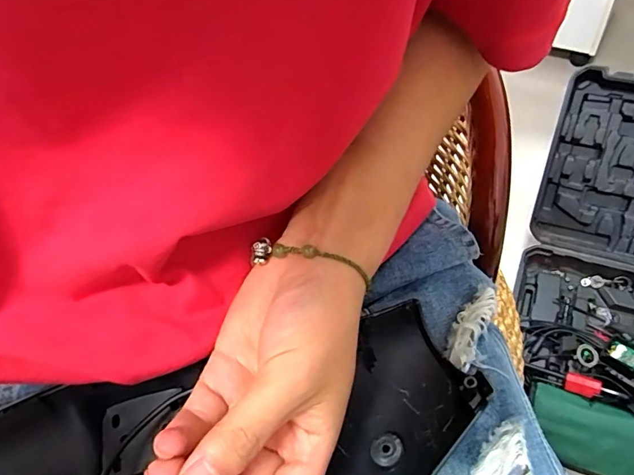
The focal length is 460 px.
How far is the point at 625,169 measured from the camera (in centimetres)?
77.8

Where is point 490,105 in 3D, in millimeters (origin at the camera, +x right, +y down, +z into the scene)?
(159, -119, 399)

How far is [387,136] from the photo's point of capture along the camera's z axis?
9.70 inches

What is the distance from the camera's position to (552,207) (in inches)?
33.03

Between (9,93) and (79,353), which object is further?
(79,353)

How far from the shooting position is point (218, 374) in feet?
0.743

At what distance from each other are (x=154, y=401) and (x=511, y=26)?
0.297 m

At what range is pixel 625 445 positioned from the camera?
0.590 metres

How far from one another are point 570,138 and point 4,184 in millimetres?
870

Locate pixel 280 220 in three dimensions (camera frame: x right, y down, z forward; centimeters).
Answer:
(-1.9, -1.0, 26.6)

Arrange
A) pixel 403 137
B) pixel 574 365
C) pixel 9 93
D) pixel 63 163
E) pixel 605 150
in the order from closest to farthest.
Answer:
pixel 9 93
pixel 63 163
pixel 403 137
pixel 574 365
pixel 605 150

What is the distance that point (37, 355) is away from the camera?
25.2cm

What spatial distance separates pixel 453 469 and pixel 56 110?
25.5cm

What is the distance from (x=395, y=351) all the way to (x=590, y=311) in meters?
0.638

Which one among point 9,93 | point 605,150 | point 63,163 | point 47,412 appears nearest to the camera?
point 9,93

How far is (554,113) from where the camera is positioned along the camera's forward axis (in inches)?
52.48

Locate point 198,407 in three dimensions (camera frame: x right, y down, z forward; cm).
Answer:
(-5.3, 8.0, 21.8)

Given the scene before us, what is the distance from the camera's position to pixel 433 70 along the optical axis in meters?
0.250

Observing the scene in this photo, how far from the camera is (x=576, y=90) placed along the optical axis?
811mm

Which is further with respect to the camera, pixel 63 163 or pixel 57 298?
pixel 57 298

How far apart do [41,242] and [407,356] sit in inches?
8.15

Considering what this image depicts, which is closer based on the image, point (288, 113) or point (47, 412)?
point (288, 113)

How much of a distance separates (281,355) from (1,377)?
6.38 inches
